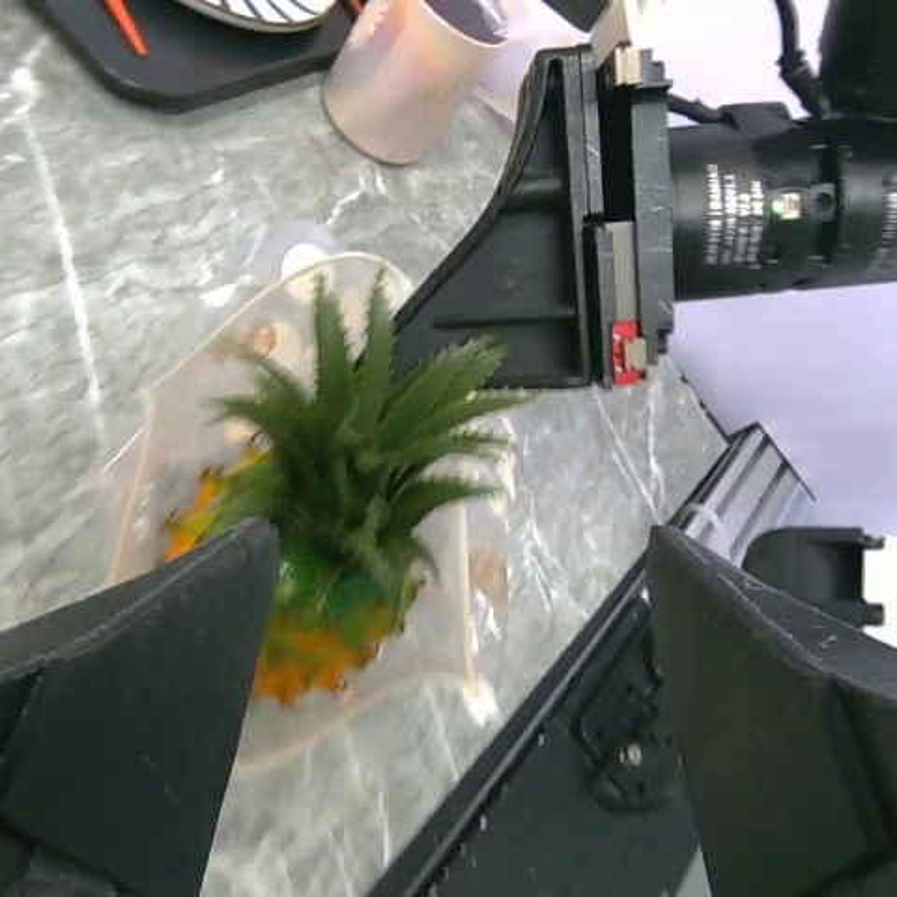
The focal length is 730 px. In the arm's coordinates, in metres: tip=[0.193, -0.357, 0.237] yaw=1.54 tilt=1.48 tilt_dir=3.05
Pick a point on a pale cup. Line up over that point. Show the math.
Pale cup: pixel (421, 96)
Spot straight below the gripper: (161, 731)
Gap right in the picture ≈ 0.044 m
Gap up in the picture ≈ 0.395 m
Picture right, in the arm's axes = (cos(yaw), sin(yaw)) = (cos(1.54), sin(1.54)) = (0.031, 1.000)
Picture up, in the arm's axes = (-sin(yaw), cos(yaw)) = (-1.000, 0.031)
Move = gap right × picture right + gap up × picture up = 0.044 × (0.031, 1.000) + 0.395 × (-1.000, 0.031) = (-0.394, 0.056) m
Target = tip + move = (0.193, -0.357) + (-0.394, 0.056) = (-0.201, -0.301) m
Distance to move = √((-0.394)² + 0.056²) = 0.398 m
Lined up already (within 0.02 m)? 0.398 ≥ 0.02, so no
